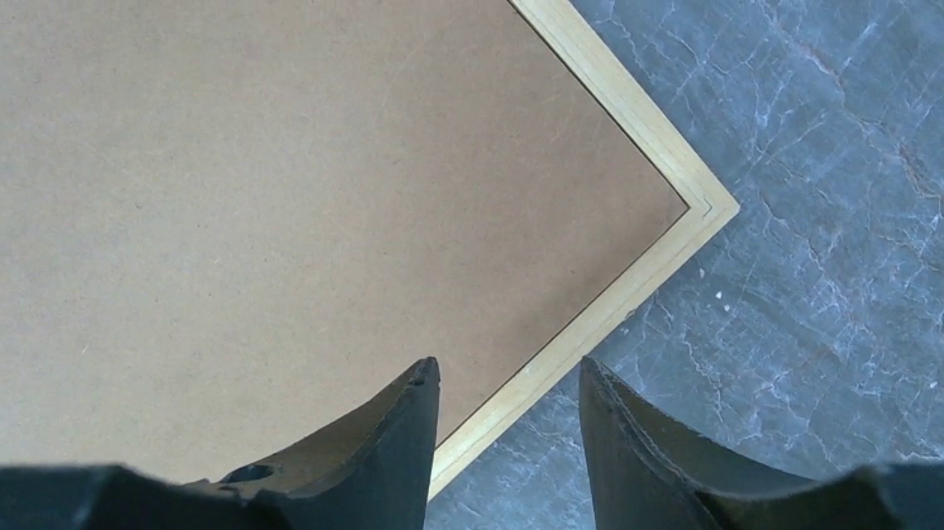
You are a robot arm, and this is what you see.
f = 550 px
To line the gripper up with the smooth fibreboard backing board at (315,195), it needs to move 8 centimetres left.
